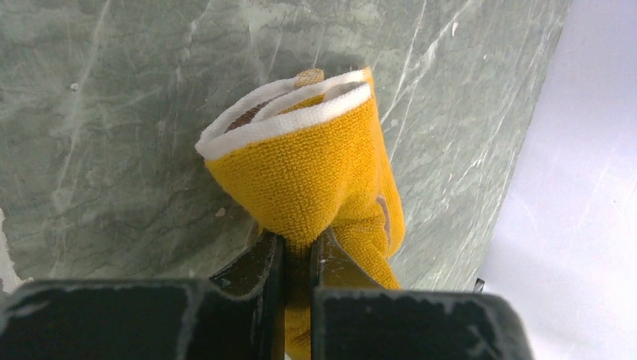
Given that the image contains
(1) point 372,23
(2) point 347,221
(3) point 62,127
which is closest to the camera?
(3) point 62,127

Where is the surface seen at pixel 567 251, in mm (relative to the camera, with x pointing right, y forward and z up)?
(425, 555, -122)

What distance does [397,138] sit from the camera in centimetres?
23.0

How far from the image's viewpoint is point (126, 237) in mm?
117

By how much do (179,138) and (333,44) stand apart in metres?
0.09

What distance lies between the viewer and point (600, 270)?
530 millimetres

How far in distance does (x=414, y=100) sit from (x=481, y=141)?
18.0 cm

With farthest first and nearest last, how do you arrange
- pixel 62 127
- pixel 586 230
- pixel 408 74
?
1. pixel 586 230
2. pixel 408 74
3. pixel 62 127

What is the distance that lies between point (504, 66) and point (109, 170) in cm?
36.6

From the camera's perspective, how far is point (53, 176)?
9.5 cm

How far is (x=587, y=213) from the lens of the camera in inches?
20.63

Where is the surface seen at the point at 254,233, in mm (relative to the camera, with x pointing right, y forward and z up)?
(-32, 162, -26)

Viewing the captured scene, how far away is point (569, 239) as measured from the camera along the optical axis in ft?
1.80

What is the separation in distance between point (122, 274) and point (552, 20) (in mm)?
515

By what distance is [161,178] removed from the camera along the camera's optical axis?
0.391 ft

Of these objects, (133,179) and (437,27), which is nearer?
(133,179)

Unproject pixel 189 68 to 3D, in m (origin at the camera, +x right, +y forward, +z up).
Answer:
(-0.044, 0.113, 0.039)

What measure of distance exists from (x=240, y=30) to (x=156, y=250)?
0.295 feet

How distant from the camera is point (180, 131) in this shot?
118mm

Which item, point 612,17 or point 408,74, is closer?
point 408,74

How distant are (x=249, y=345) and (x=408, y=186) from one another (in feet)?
0.76

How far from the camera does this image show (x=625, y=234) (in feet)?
1.63

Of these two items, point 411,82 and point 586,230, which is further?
point 586,230
